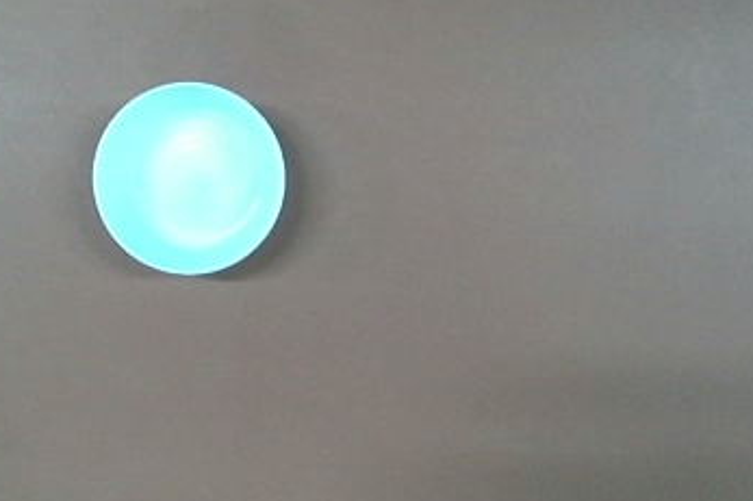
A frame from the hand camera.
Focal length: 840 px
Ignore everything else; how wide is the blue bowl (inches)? 4.9 inches.
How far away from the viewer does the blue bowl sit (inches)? 22.2 inches.
